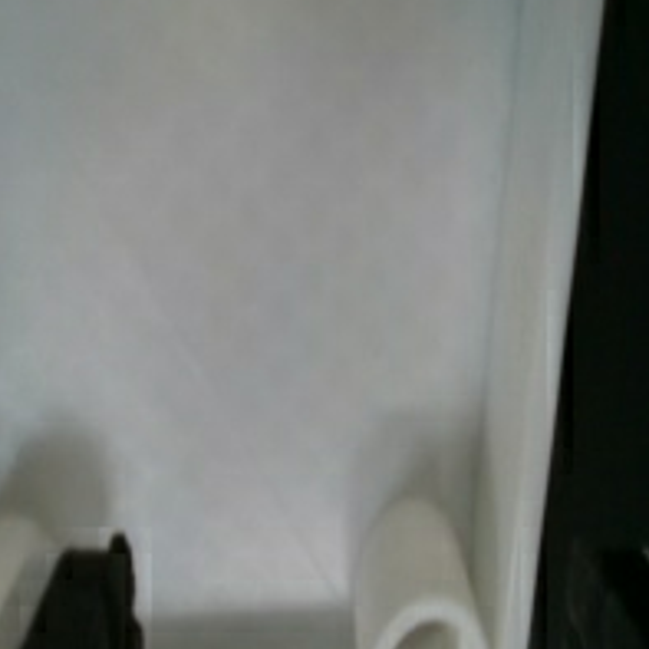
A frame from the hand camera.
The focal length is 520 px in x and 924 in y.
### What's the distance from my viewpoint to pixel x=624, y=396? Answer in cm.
15.9 centimeters.

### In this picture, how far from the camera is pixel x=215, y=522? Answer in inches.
5.8 inches.

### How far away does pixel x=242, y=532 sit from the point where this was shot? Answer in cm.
14.9 centimeters.

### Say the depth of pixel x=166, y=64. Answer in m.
0.128 meters.

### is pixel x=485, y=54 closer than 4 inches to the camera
No.

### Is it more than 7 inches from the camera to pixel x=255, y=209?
No.

